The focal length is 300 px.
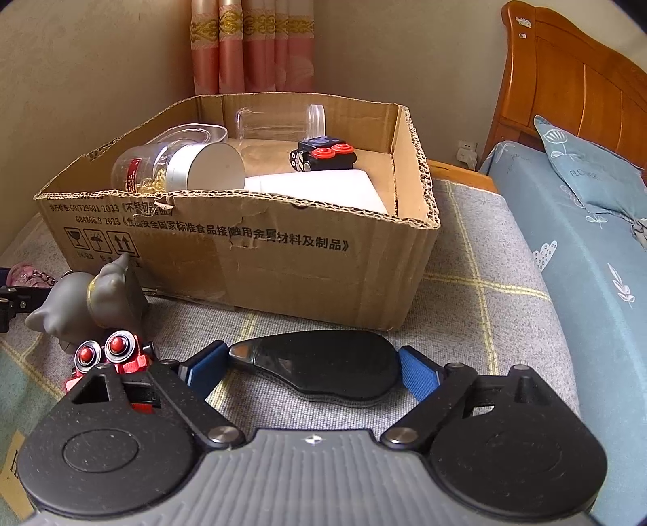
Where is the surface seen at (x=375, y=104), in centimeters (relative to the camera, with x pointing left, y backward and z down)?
(-6.7, -28.5, -18.9)

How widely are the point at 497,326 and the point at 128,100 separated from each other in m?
0.602

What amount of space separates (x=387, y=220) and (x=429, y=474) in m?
0.090

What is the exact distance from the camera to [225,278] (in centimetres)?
15.3

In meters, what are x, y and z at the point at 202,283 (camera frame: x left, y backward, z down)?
(0.062, -0.160, 0.003)

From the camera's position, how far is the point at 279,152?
304 millimetres

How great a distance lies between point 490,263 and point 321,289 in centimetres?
16.0

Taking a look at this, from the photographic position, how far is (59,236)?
0.155 meters

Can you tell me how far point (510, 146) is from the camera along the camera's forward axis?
2.634 ft

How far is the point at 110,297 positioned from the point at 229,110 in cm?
28.0

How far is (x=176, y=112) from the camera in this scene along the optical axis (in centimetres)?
27.5

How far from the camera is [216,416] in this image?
63mm

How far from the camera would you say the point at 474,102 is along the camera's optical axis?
3.093 ft

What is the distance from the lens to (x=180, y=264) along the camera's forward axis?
5.95 inches

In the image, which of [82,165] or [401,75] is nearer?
[82,165]

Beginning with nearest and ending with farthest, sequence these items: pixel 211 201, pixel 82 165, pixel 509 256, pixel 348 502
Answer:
pixel 348 502 → pixel 211 201 → pixel 82 165 → pixel 509 256

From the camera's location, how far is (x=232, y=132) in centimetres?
33.2

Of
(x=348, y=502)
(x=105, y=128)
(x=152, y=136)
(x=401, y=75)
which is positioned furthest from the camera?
(x=401, y=75)

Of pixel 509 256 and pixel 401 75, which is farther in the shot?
pixel 401 75

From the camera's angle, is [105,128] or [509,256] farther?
[105,128]

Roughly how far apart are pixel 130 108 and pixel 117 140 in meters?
0.299

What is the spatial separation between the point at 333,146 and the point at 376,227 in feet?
0.535

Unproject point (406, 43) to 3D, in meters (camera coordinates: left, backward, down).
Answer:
(-0.349, -0.846, -0.887)
